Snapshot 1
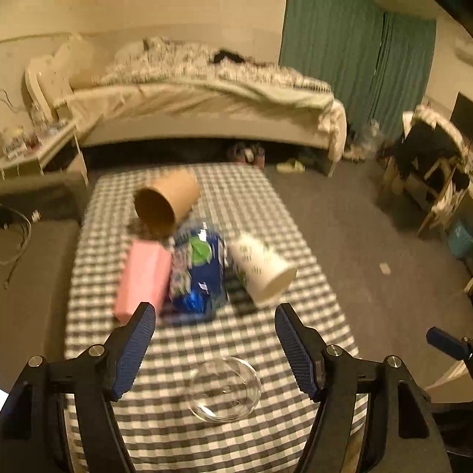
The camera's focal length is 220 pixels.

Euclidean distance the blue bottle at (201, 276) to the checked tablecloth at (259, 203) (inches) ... 9.8
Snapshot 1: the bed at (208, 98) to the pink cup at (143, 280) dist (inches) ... 48.7
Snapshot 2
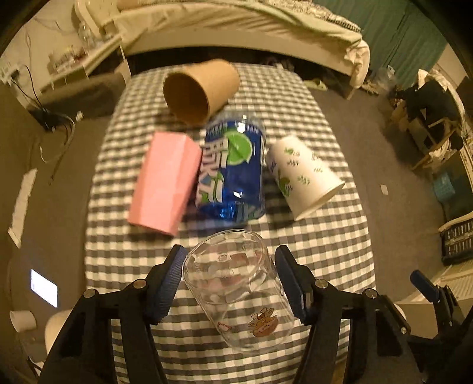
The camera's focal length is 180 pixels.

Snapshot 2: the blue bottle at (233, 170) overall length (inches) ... 5.1
